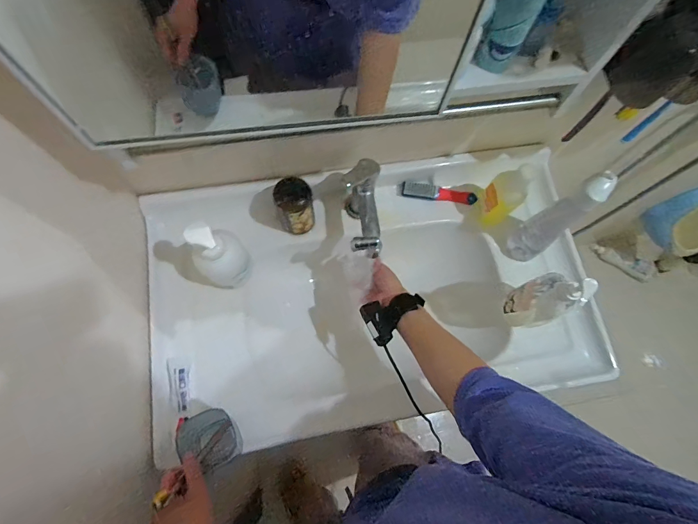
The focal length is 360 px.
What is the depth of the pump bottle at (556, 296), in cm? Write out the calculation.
Endpoints: (507, 322), (594, 279)
Actual size ≈ 15.8 cm
Size in the image = √((594 - 507)² + (322 - 279)²) = 97 px
Distance from the camera = focal length × actual size / size in the image = 360 × 15.8 / 97 = 58.6 cm
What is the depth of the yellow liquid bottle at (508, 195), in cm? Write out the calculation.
Endpoints: (479, 215), (532, 170)
Actual size ≈ 12.7 cm
Size in the image = √((532 - 479)² + (215 - 170)²) = 70 px
Distance from the camera = focal length × actual size / size in the image = 360 × 12.7 / 70 = 65.3 cm
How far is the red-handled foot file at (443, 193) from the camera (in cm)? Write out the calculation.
Endpoints: (400, 188), (477, 198)
Actual size ≈ 16.2 cm
Size in the image = √((477 - 400)² + (198 - 188)²) = 78 px
Distance from the camera = focal length × actual size / size in the image = 360 × 16.2 / 78 = 74.8 cm
